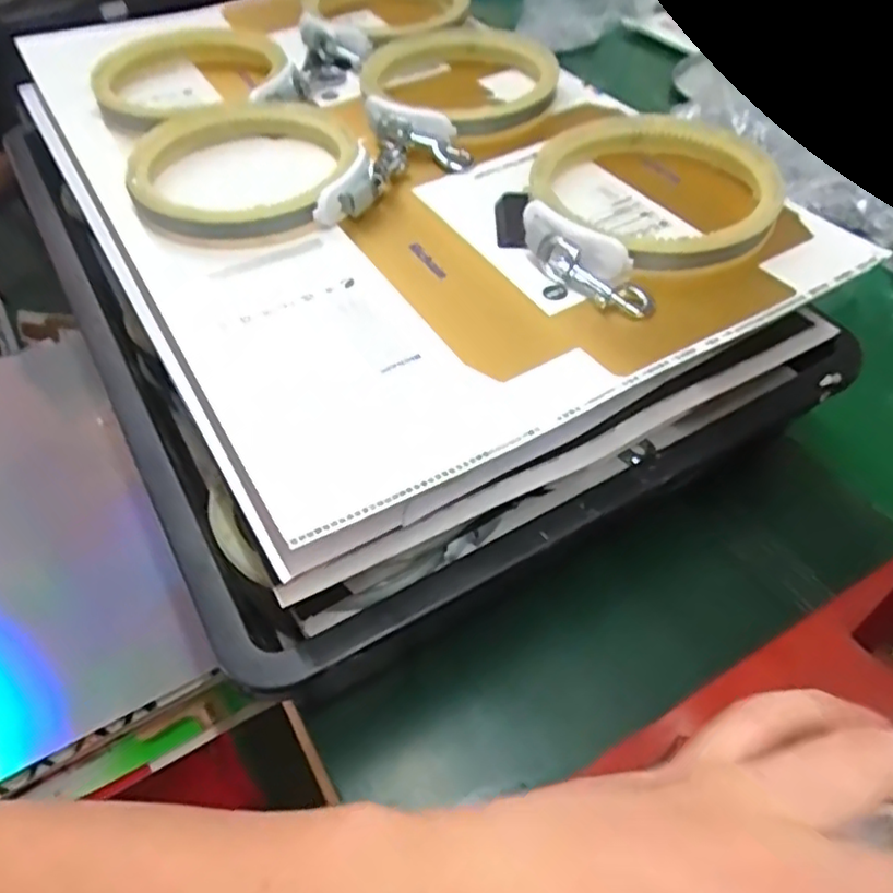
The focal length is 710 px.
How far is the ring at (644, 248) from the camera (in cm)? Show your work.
Opposite edges: (528, 192), (785, 192)
Physical size ≈ 12.9 cm
Size in pixels = 785 - 528 = 257 px
Distance = focal length * physical size / size in pixels = 710 * 12.9 / 257 = 35.6 cm
